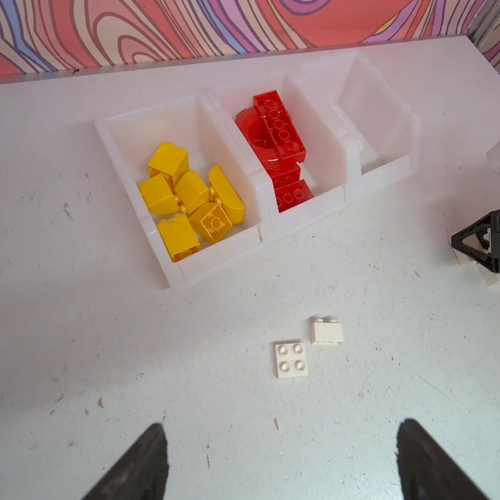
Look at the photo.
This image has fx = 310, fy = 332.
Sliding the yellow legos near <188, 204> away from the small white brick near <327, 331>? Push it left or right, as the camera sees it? Left
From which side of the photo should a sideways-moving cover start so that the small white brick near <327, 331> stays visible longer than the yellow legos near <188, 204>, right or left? Left
